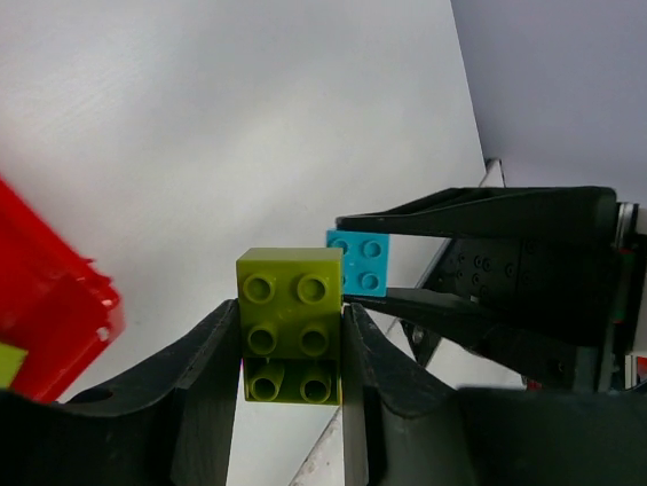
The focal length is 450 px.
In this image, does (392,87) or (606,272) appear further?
(392,87)

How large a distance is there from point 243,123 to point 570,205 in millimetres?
269

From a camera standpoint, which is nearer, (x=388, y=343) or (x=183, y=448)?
(x=183, y=448)

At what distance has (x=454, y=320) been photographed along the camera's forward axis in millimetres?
211

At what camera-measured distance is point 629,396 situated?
0.034 m

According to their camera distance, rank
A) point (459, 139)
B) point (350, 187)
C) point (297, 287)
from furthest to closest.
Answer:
point (459, 139) > point (350, 187) > point (297, 287)

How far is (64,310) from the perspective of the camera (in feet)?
0.859

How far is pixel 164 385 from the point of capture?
78 mm

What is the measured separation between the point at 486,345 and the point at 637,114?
2.049 ft

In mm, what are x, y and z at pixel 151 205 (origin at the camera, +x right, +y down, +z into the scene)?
(-123, -27, 316)

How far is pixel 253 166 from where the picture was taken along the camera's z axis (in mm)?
386

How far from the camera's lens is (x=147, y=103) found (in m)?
0.308

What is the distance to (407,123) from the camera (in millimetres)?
571

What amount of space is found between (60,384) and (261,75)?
0.282m

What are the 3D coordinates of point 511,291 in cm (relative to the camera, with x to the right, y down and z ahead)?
(9.2, 2.4, 22.2)

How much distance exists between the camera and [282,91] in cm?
40.5

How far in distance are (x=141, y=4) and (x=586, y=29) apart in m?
0.582

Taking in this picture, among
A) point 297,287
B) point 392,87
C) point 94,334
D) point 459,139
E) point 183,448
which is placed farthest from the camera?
point 459,139

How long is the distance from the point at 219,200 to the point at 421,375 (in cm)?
30.0

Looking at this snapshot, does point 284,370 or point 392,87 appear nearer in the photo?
point 284,370

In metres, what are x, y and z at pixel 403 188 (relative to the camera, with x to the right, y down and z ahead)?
(0.101, -0.069, 0.577)

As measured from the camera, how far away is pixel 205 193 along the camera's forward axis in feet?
1.152

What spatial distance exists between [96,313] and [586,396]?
0.774 ft
